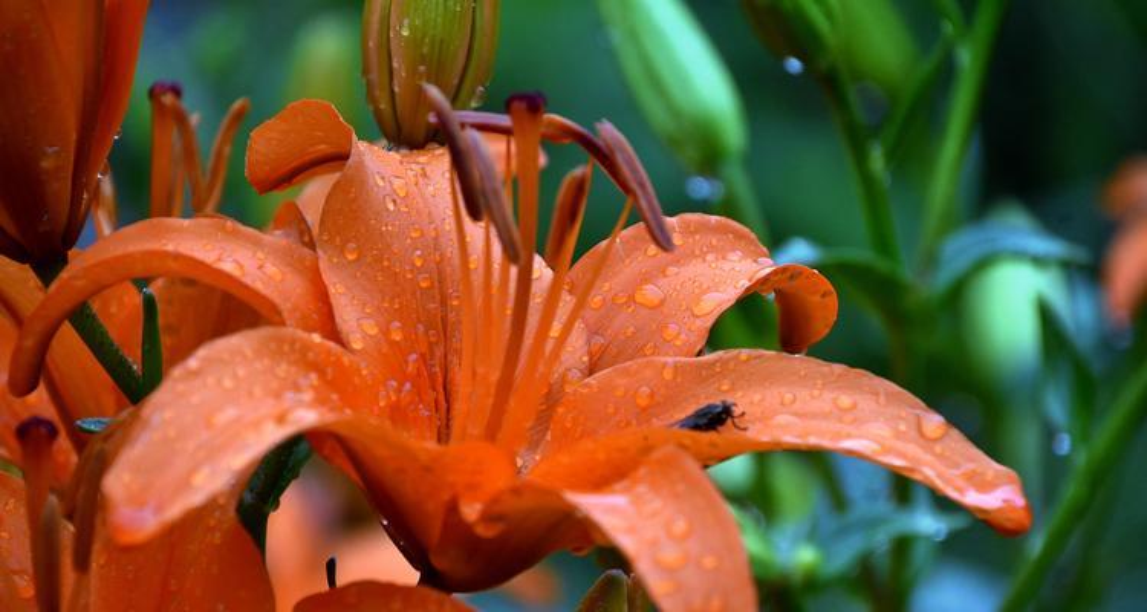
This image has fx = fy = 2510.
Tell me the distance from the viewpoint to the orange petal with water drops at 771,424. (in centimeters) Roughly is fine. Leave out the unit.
28
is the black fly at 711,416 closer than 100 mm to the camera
No
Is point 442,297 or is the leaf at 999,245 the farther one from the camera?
leaf at 999,245
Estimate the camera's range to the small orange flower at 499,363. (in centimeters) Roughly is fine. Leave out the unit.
31
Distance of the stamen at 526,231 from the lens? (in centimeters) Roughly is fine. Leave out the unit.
30
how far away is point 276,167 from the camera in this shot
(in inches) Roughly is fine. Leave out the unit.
12
